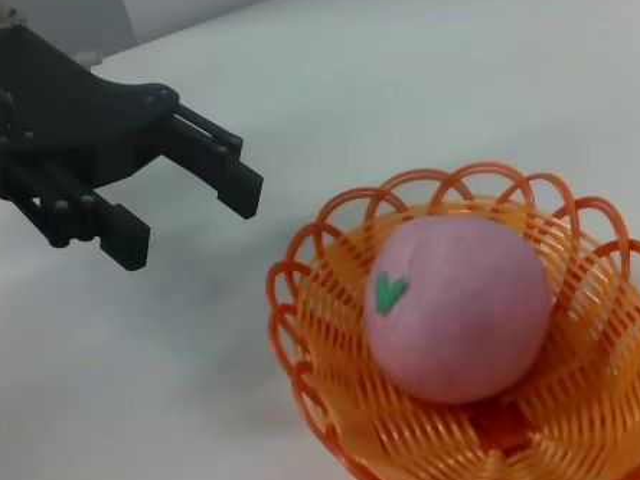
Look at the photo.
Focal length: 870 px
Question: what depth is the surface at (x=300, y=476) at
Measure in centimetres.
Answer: Approximately 29.6 cm.

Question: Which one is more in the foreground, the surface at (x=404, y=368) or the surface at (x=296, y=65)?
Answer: The surface at (x=404, y=368).

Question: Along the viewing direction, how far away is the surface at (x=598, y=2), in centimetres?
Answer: Approximately 58.3 cm.

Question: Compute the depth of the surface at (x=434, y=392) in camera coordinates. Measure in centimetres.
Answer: Approximately 28.3 cm.

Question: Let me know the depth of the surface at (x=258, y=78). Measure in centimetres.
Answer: Approximately 62.5 cm.

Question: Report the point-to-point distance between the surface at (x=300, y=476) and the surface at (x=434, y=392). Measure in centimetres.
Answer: Approximately 5.4 cm.

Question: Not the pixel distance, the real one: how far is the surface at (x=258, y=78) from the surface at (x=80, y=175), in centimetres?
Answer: Approximately 29.3 cm.

